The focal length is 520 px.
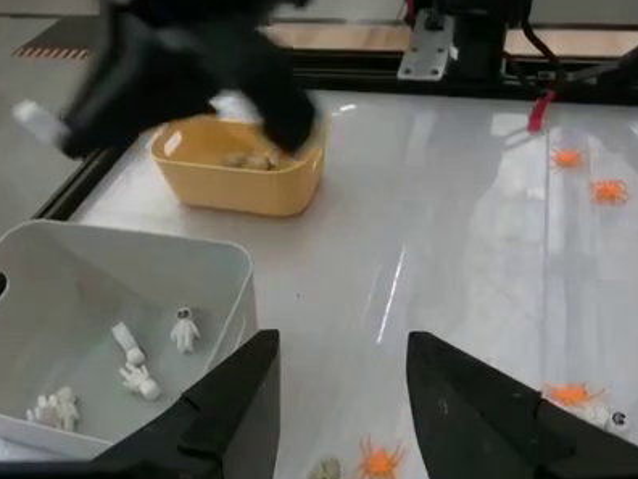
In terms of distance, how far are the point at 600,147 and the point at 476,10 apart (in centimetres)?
17.9

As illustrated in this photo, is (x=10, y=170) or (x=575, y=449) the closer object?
(x=575, y=449)

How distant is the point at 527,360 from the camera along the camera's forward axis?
35.0cm

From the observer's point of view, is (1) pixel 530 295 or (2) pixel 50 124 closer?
(2) pixel 50 124

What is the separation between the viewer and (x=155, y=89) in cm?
25.6

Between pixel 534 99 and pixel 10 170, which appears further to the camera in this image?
pixel 10 170

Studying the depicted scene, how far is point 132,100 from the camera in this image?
0.843 ft

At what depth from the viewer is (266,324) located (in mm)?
390

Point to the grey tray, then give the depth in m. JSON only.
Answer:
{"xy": [70, 347], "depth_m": 0.383}

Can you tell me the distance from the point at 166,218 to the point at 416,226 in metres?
0.23

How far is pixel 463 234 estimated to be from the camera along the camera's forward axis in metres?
0.44

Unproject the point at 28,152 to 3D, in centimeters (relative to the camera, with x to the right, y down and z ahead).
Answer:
(-126.3, -37.7, 222.2)

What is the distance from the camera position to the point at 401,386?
344mm

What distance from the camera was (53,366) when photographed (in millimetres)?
372

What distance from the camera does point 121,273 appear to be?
38.7 centimetres

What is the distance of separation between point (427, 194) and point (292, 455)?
0.871ft

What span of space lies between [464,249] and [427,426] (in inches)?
13.84

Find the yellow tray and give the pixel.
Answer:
(237, 166)

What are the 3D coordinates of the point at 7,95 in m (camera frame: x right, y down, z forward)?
(-1.593, -0.733, 2.619)
